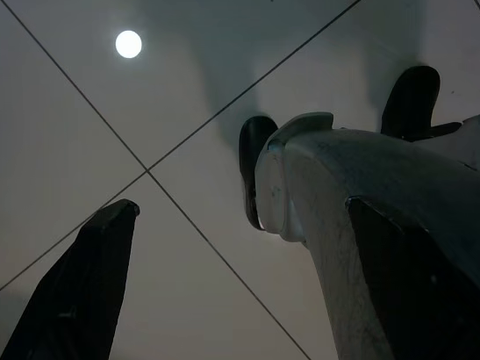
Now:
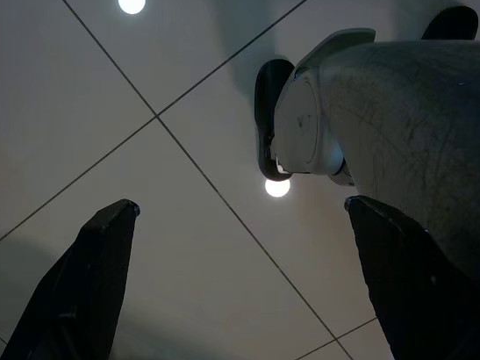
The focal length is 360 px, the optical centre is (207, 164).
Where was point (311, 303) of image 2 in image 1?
[305, 348]
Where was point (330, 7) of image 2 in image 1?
[306, 67]
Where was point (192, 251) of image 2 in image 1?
[185, 300]
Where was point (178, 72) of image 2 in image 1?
[166, 130]
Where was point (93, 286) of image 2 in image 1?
on the gripper
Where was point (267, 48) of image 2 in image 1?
[249, 105]
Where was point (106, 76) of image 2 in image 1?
[98, 135]
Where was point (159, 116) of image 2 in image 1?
[149, 171]
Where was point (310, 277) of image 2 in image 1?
[303, 322]
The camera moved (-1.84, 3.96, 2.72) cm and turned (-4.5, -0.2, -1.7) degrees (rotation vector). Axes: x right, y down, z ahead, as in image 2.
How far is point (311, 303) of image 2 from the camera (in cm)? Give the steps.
Same point in image 1: (305, 348)
Lens distortion: small
Corrected for the turn = (305, 348) rotated by (4.5, 0.2, 1.7) degrees = (298, 316)
Parallax in x = 298 − 311 = -13 px
Pixels from centre = 298 − 207 = 91 px
Depth = (focal length × move right − pixels from centre × move ahead) / parallax = (360 × (-1.84) − 91 × 2.72) / (-13) = (-662.4 − 247.52) / (-13) = -909.92 / (-13) = 70.0 cm
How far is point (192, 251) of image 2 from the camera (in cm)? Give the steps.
Same point in image 1: (185, 300)
Lens distortion: small
Corrected for the turn = (185, 300) rotated by (4.5, 0.2, 1.7) degrees = (183, 268)
Parallax in y = 268 − 251 = 17 px
Pixels from centre = 268 − 164 = 104 px
Depth = (focal length × move down − pixels from centre × move ahead) / parallax = (360 × 3.96 − 104 × 2.72) / 17 = (1425.6 − 282.88) / 17 = 1142.72 / 17 = 67.2 cm
